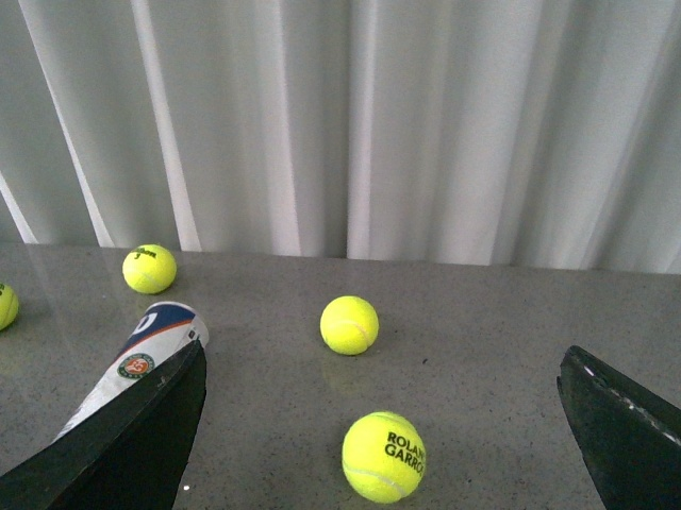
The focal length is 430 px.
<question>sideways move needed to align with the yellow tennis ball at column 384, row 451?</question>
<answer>2.5 cm right.</answer>
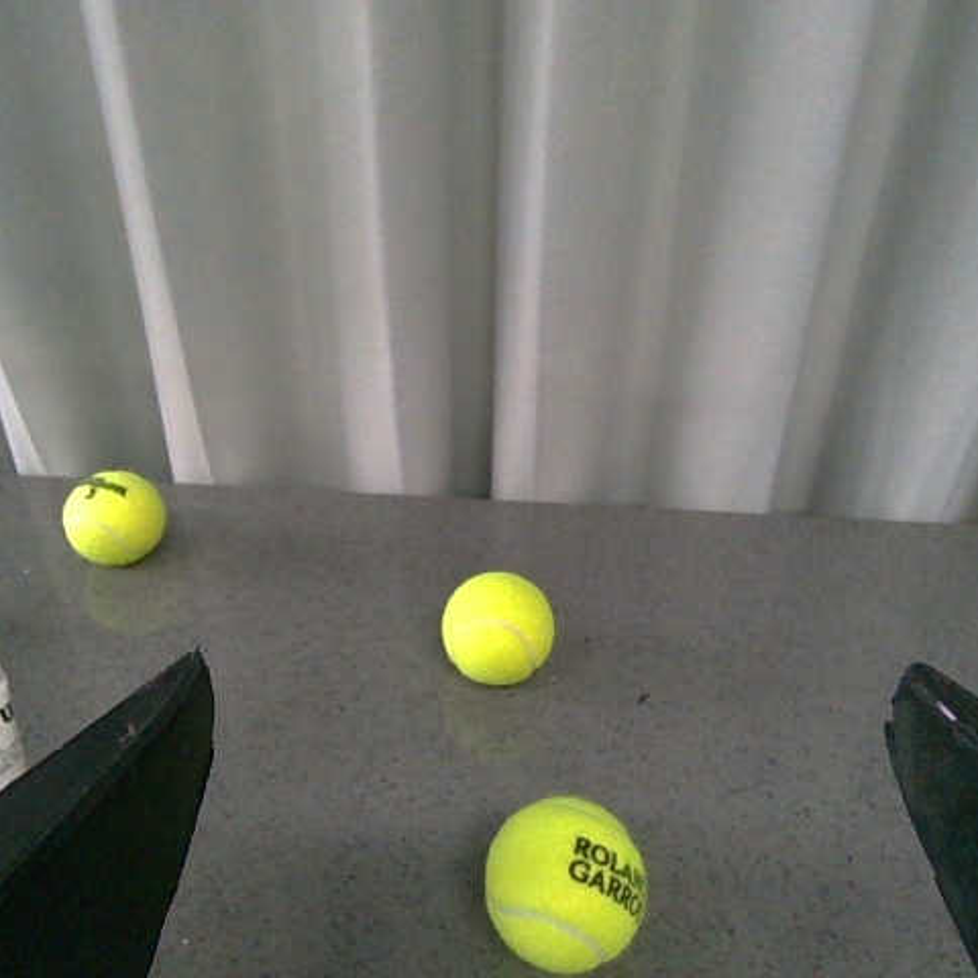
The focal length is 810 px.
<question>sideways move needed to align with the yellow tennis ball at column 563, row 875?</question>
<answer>2.8 cm right.</answer>
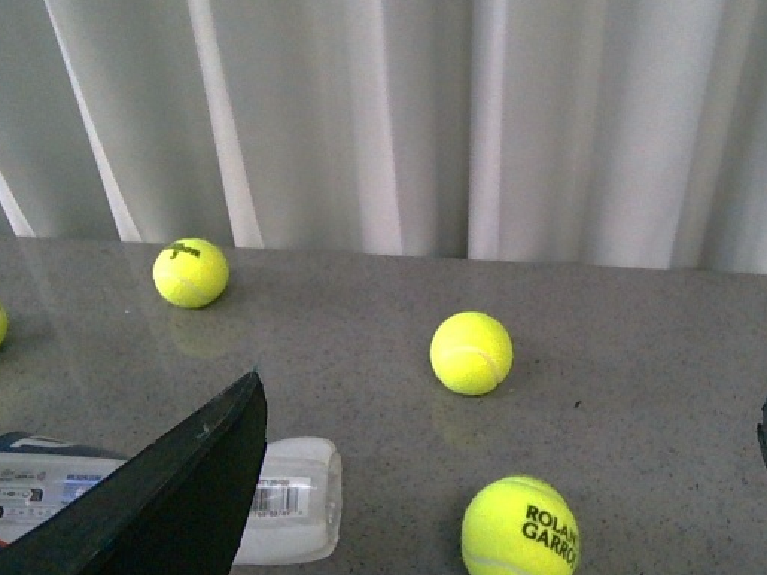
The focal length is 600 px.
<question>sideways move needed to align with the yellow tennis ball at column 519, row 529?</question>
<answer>2.6 cm right.</answer>
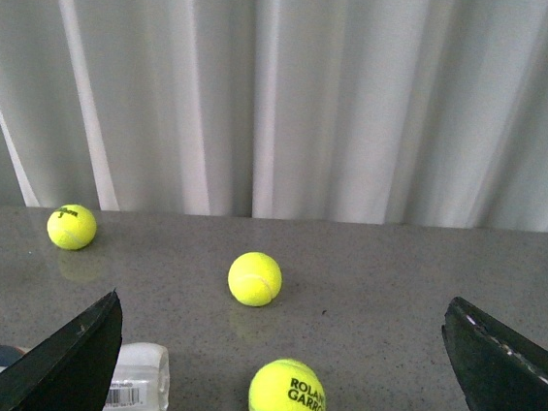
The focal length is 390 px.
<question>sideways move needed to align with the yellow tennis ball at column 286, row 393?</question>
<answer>2.6 cm right.</answer>
